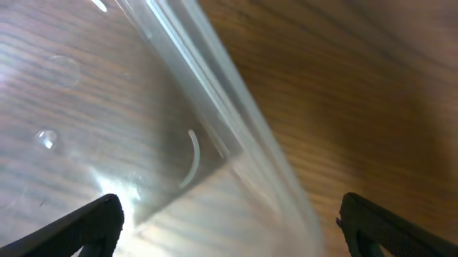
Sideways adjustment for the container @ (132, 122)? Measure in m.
0.061 metres to the left, approximately.
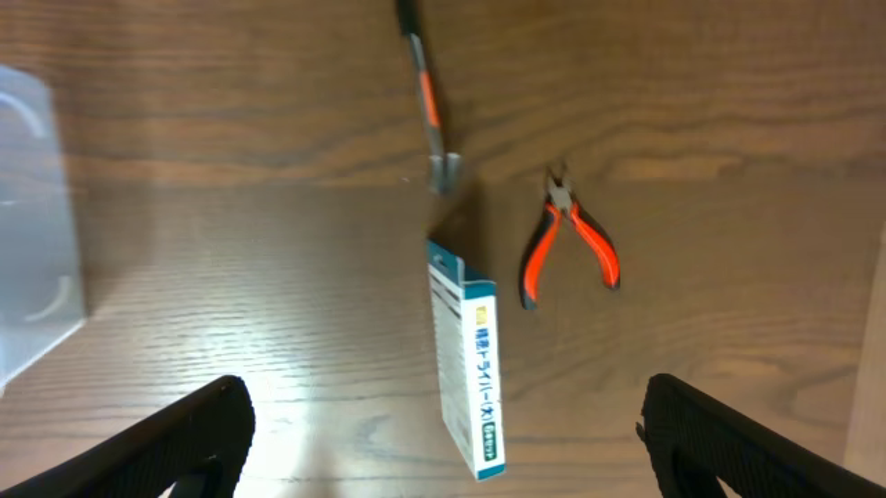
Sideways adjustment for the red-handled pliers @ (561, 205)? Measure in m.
0.089 metres to the right, approximately.
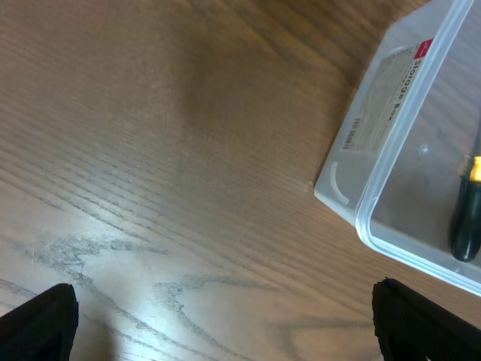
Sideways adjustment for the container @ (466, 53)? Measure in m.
0.208 metres to the right, approximately.
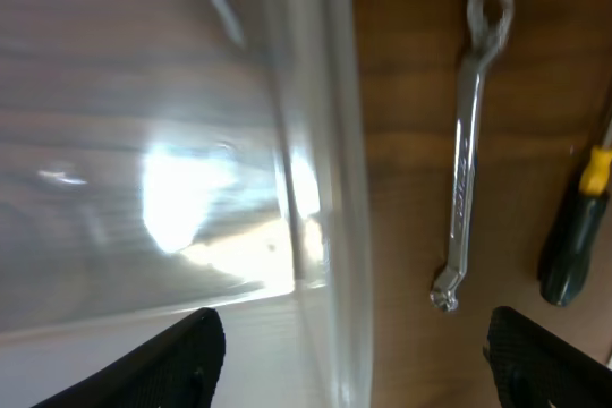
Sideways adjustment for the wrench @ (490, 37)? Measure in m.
0.058 metres to the right, approximately.
